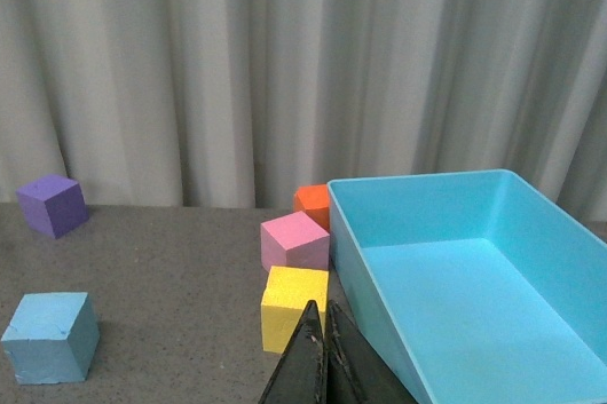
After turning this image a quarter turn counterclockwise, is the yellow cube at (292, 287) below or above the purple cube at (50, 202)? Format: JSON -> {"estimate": "above"}
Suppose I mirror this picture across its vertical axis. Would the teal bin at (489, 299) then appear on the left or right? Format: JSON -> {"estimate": "left"}
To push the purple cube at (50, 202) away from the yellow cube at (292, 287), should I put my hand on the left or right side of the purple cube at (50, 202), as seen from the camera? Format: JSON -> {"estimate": "right"}
